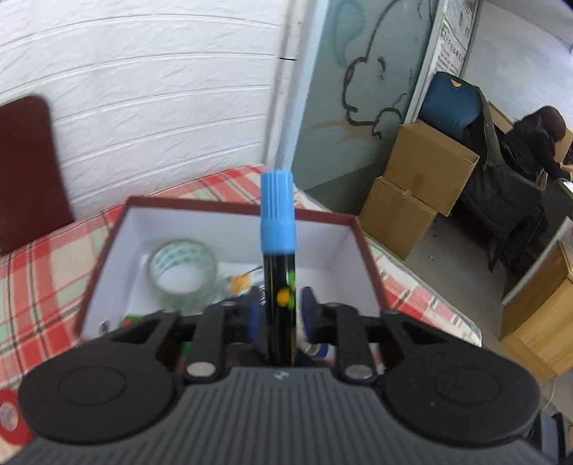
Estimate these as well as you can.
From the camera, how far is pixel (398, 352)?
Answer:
6.9 centimeters
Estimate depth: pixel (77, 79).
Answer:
27.2 centimeters
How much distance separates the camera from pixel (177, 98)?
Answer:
43.1 centimeters
